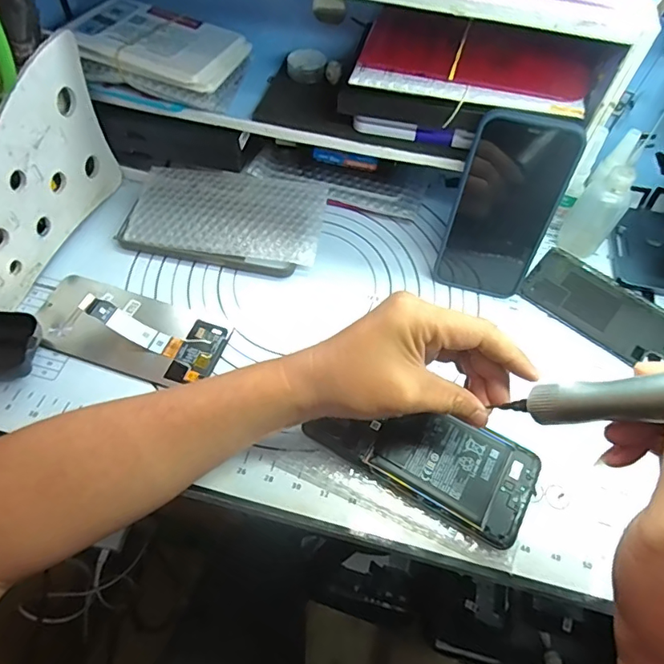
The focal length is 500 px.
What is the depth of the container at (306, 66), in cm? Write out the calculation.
Opposite edges: (286, 63), (326, 63)
Physical size ≈ 3.7 cm
Size in the image = 326 - 286 = 40 px
Depth = focal length * physical size / size in the image = 500 * 3.7 / 40 = 46.2 cm
